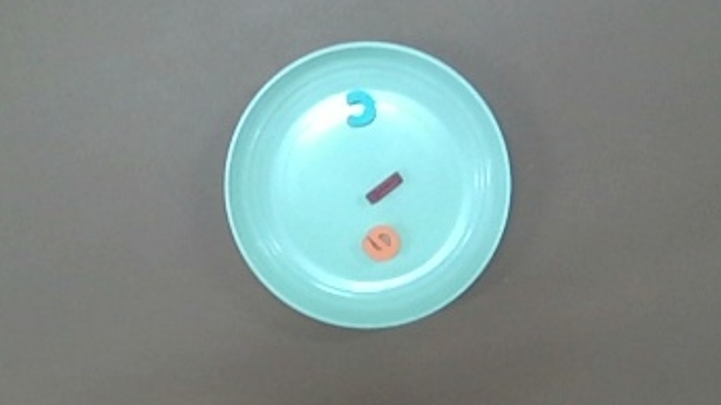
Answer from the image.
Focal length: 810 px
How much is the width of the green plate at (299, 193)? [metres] about 0.198 m
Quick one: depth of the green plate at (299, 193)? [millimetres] about 576 mm
